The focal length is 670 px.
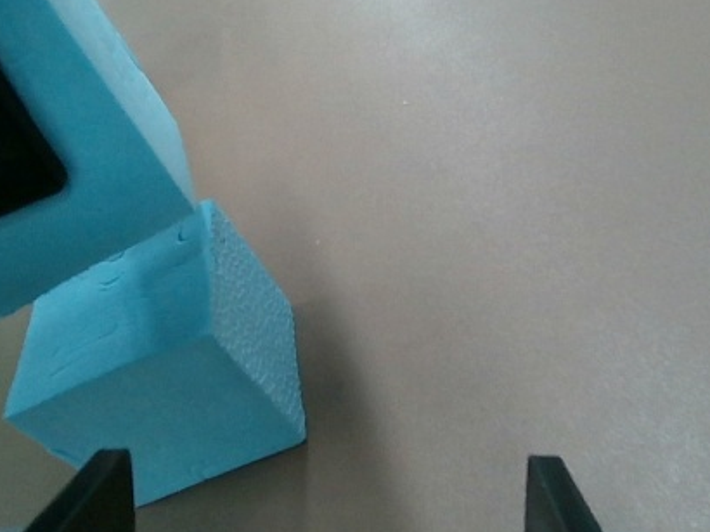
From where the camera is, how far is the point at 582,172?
9.49 inches

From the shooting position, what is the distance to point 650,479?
6.57 inches

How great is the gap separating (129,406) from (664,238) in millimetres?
168

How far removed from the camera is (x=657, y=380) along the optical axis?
0.597 feet

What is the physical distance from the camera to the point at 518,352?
0.670 feet

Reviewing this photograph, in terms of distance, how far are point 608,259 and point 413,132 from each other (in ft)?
0.375

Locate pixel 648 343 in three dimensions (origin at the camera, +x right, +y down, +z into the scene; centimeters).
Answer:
(8.4, 2.2, 19.0)

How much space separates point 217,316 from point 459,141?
0.470ft

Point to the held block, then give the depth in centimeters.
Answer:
(96, 160), 14.5 centimeters

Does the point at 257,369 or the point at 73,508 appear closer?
the point at 73,508

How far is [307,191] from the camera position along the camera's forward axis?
0.296m

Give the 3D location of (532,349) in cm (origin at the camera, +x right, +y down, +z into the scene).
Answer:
(5.4, 2.5, 20.3)

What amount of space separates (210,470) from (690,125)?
203mm

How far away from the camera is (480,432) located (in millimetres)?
192

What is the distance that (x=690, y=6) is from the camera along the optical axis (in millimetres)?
280

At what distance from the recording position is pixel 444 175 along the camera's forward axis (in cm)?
26.9

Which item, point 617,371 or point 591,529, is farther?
point 617,371
